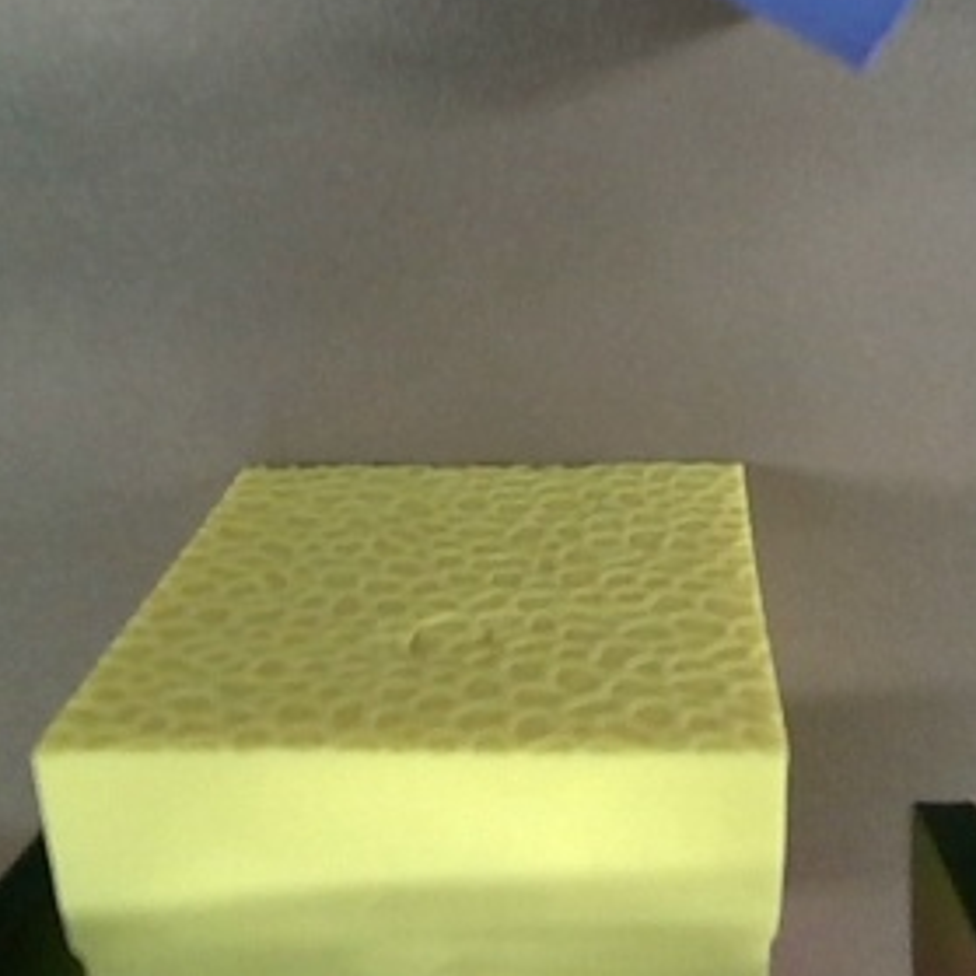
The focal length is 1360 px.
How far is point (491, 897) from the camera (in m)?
0.11
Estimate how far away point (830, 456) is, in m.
0.16
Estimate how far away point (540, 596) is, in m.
0.13
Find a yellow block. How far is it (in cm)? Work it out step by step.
Location: (418, 781)
Endpoints: (47, 820), (781, 820)
Span in the image = 781 - 47 = 734 px
True span ≈ 5.9 cm
Depth = focal length × true span / span in the image = 1360 × 5.9 / 734 = 10.9 cm
